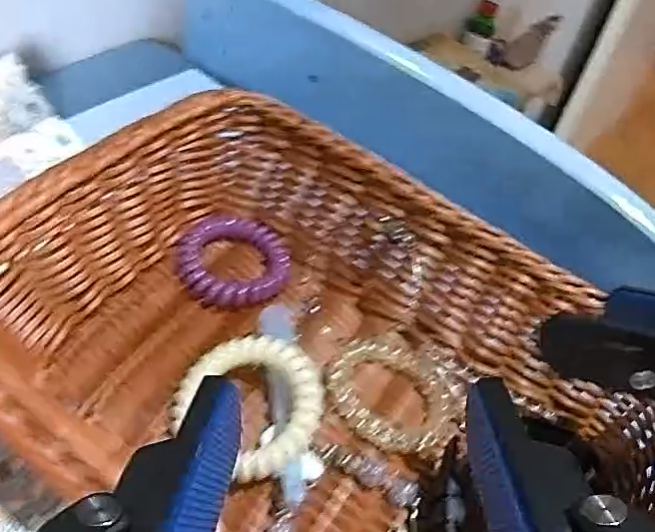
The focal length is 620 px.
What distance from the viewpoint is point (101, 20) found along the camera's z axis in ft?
1.248

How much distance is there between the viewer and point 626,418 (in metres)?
0.247

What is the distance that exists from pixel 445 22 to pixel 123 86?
1.843 ft

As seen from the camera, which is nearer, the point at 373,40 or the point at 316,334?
the point at 316,334

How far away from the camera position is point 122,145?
243 millimetres

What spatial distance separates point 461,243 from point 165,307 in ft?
0.433

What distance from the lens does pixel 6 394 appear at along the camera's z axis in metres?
0.161

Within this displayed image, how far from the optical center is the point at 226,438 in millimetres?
110

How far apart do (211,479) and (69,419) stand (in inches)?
3.29

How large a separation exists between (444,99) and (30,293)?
8.68 inches

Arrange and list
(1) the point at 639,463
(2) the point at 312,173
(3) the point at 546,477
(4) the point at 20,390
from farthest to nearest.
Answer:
(2) the point at 312,173 > (1) the point at 639,463 > (4) the point at 20,390 > (3) the point at 546,477

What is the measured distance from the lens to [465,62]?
0.793 meters

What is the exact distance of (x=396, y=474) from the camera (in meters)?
0.219

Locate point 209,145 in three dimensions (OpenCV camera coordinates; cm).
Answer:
(-5.6, -5.7, 28.5)

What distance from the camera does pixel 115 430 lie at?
21.5cm

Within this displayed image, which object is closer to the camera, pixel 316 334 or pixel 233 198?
pixel 316 334

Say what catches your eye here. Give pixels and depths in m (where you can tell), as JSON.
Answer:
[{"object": "clear beaded bracelet", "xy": [392, 392]}, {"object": "cream spiral band", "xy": [273, 407]}, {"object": "brown wicker basket", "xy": [53, 287], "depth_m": 0.232}, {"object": "purple spiral band", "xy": [233, 260]}, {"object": "silver chain", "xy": [362, 472]}]

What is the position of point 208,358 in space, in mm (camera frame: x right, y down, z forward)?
(-45, 35, 226)
